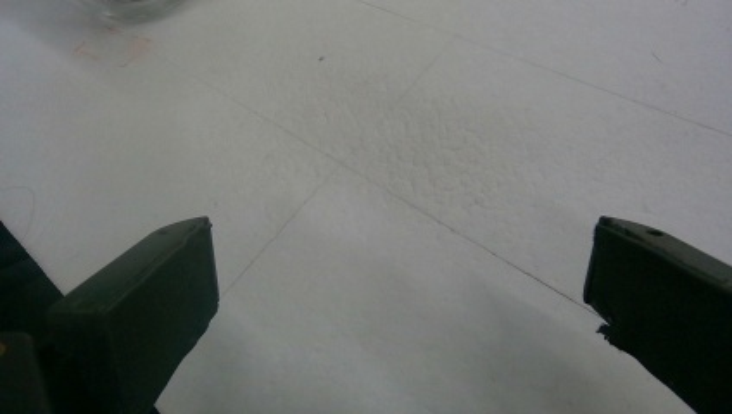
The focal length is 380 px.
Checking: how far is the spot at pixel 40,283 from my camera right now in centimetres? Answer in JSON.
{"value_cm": 15.3}
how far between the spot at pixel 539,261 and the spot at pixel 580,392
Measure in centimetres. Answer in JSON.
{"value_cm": 4.2}
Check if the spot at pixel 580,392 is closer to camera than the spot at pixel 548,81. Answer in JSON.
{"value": true}
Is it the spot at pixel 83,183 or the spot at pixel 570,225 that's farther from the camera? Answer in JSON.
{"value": "spot at pixel 83,183"}
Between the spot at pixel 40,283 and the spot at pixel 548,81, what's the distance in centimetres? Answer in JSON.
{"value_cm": 23.4}
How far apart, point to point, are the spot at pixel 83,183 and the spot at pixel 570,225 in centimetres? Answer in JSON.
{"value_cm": 21.3}
